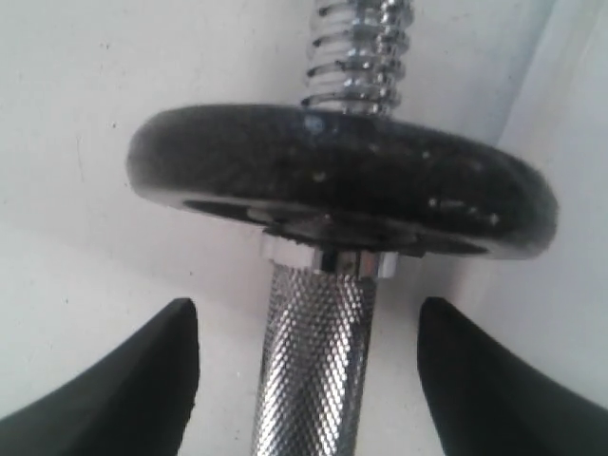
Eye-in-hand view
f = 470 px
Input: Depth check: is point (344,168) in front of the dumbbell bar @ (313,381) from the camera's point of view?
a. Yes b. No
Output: a.
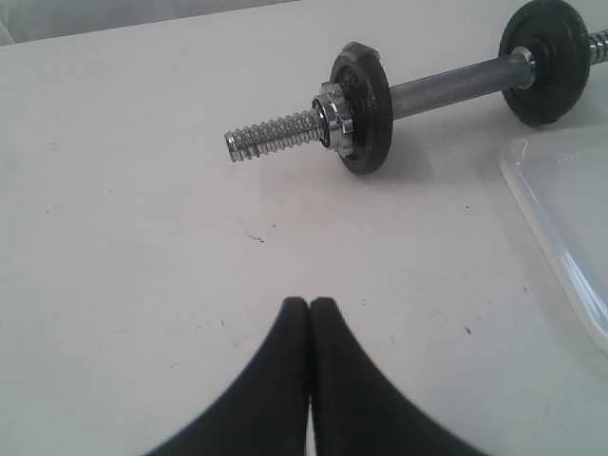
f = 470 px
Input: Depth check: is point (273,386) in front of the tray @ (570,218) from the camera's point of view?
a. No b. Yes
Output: b.
